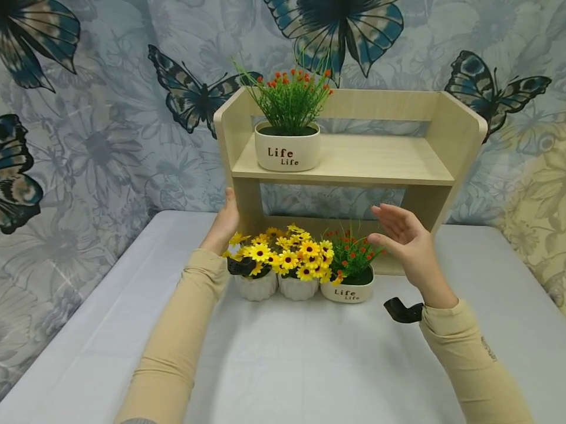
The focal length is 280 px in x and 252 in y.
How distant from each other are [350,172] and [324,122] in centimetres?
21.3

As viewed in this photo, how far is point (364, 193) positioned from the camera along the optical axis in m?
0.74

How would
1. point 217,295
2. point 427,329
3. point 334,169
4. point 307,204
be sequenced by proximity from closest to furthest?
point 427,329, point 217,295, point 334,169, point 307,204

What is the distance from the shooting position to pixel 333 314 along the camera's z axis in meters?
0.57

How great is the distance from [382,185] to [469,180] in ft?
0.78

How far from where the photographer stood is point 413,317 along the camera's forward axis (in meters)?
0.39

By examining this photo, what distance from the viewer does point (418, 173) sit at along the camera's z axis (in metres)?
0.47

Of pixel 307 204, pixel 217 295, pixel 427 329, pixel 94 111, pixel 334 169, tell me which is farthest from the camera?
pixel 307 204

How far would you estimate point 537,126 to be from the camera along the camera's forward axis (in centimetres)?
58.2

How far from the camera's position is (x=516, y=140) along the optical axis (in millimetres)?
617

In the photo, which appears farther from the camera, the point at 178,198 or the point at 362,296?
the point at 178,198

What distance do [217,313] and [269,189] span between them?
0.39 m

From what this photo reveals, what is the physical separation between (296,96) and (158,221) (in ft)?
2.03

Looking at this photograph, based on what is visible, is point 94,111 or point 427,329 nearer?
point 427,329

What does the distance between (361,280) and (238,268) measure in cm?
26.6

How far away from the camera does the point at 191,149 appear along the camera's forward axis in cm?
71.1

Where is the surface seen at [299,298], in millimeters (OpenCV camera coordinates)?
(36, 205, 585)

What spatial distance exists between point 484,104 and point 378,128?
21.3 centimetres

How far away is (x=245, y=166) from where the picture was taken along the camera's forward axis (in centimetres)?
50.7

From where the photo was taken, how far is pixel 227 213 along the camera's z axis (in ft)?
1.62

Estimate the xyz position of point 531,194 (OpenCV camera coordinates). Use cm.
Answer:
(59.3, -4.6, 62.1)

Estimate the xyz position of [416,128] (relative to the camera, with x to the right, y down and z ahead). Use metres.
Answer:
(0.299, -0.207, 0.597)
